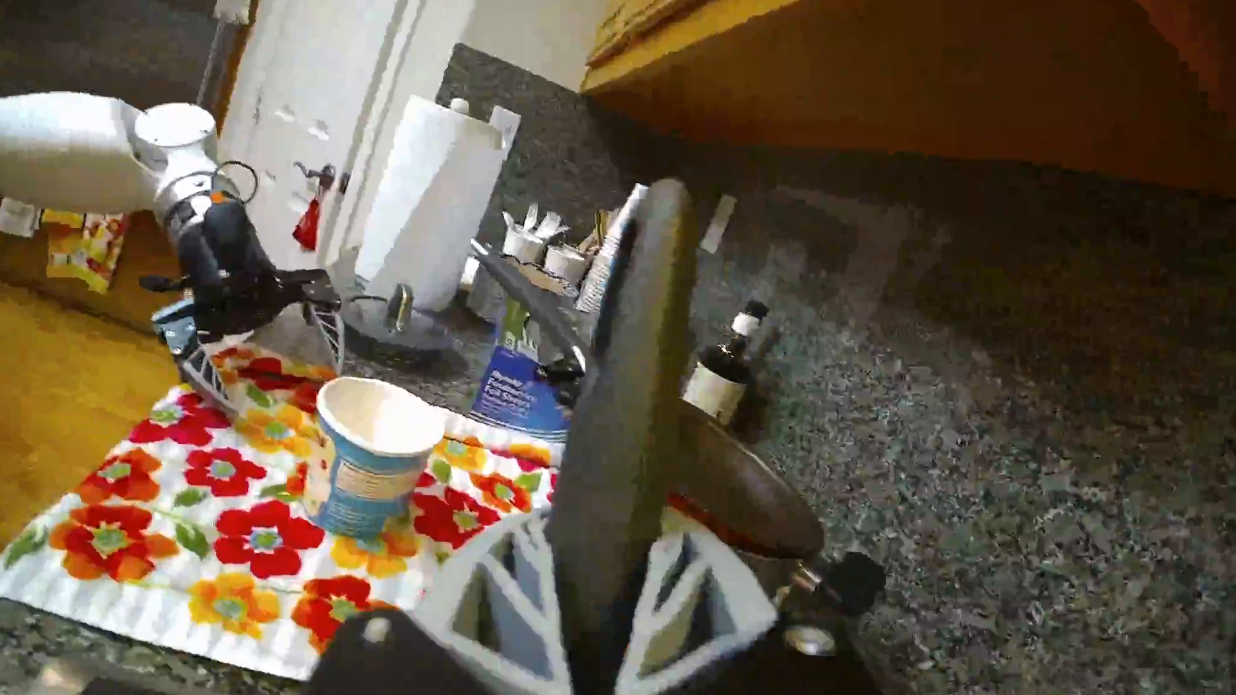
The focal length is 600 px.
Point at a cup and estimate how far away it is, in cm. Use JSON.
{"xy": [357, 501], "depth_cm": 38.8}
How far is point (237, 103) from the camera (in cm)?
192.8
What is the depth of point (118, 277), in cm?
206.9
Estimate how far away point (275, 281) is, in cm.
49.5
